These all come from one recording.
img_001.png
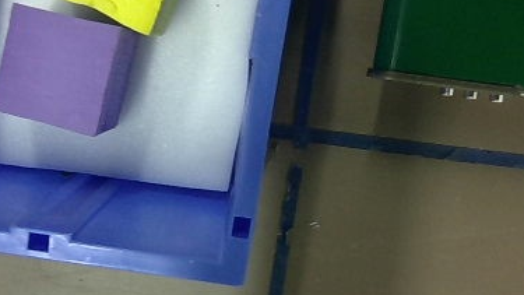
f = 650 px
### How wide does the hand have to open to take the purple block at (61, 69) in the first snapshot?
7.3cm

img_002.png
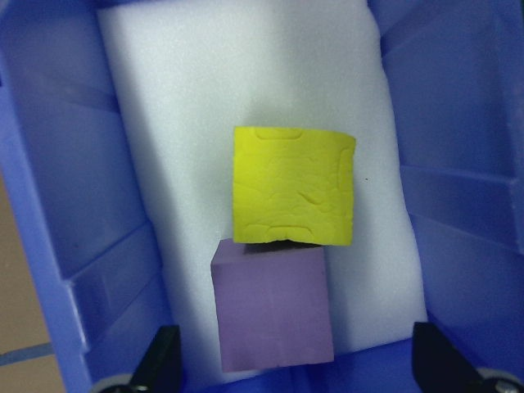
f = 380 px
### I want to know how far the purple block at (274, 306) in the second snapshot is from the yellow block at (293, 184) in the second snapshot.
6.2cm

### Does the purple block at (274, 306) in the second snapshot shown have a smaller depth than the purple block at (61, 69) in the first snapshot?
yes

